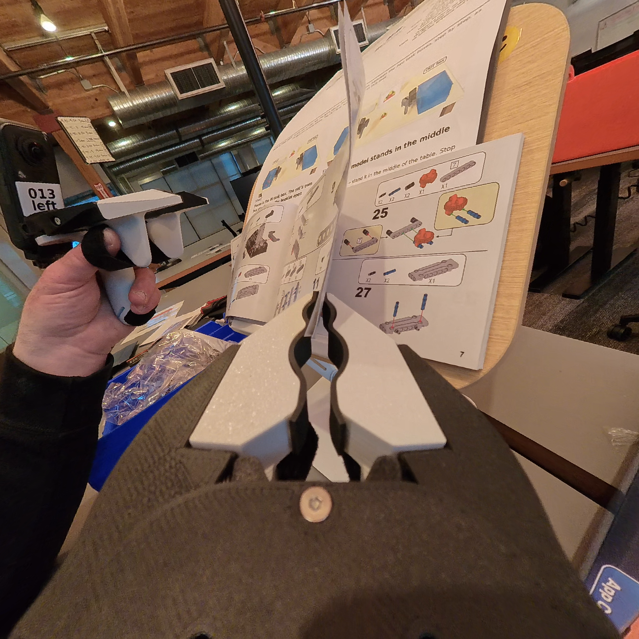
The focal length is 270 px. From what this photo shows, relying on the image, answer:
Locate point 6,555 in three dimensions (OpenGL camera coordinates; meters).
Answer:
(-0.295, -0.223, -0.253)

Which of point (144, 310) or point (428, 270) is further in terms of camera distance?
point (144, 310)

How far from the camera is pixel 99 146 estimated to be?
2.154m

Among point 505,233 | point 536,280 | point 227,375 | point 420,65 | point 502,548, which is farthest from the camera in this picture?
point 536,280

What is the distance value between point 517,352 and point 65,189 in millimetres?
6564

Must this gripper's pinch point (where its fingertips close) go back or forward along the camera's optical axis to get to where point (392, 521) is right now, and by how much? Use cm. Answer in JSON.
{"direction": "back", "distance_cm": 10.5}

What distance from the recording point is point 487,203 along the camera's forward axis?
5.64 inches

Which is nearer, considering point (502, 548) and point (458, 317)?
point (502, 548)

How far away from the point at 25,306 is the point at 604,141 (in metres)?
1.632

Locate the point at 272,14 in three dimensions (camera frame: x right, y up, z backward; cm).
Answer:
(-60.9, 392.0, -344.5)

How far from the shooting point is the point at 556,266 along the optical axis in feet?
5.333

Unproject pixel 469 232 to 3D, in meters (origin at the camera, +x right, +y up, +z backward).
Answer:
(0.083, 0.048, -0.147)

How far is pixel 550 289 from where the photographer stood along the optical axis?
59.78 inches

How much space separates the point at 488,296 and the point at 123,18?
4.514 m

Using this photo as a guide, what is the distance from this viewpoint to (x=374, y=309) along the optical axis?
180mm

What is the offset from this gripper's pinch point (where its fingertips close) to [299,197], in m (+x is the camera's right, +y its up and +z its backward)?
(-0.022, 0.113, -0.128)

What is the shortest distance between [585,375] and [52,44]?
546.3cm

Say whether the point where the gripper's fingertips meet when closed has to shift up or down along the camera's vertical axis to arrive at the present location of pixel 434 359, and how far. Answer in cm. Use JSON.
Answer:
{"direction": "down", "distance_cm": 3.7}

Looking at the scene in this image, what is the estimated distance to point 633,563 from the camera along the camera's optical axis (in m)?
0.135

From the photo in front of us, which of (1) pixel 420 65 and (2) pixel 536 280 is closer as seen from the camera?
(1) pixel 420 65

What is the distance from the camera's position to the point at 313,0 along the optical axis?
3.838 m

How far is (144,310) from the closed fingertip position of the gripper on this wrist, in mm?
235

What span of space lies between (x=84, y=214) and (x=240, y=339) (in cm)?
40.6

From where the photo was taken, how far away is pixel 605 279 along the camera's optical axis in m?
1.399

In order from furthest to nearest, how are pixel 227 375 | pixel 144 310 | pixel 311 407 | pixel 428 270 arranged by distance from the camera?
1. pixel 311 407
2. pixel 144 310
3. pixel 428 270
4. pixel 227 375

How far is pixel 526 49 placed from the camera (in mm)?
147

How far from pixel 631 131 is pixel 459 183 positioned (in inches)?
53.92
